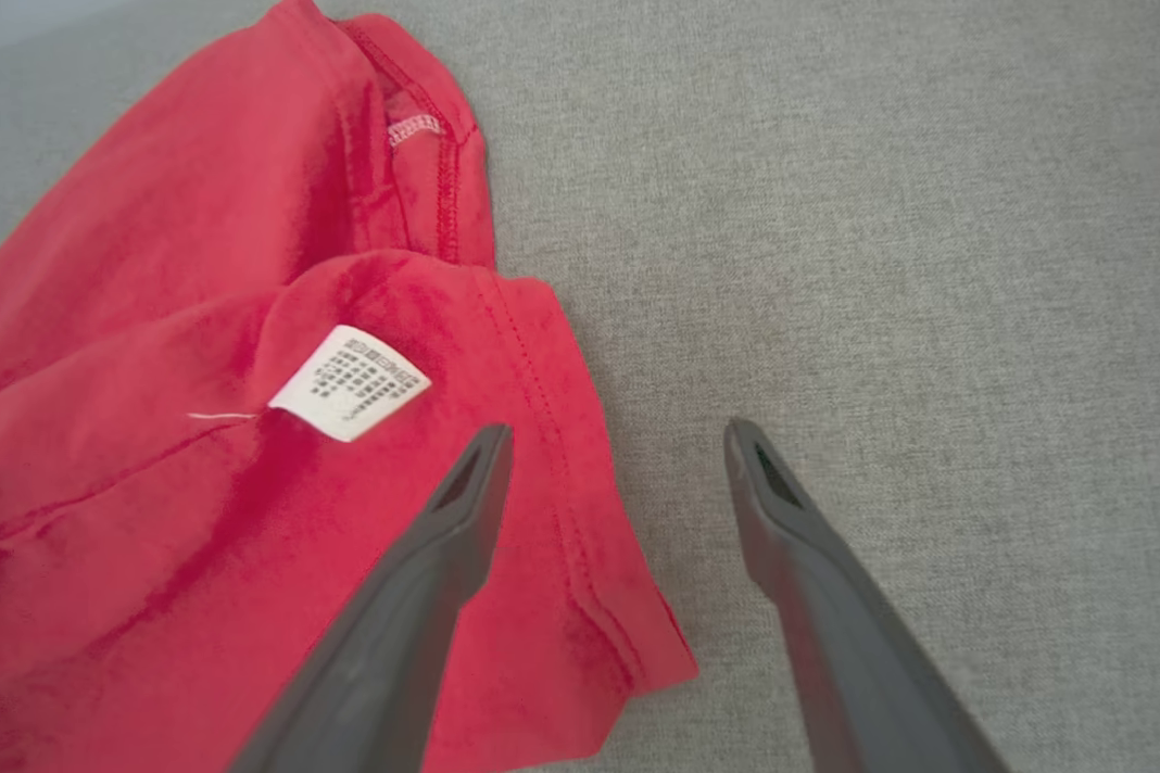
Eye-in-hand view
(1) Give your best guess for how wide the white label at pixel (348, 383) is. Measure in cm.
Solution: About 2.2 cm across.
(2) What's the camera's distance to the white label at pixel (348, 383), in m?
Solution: That's 0.123 m.
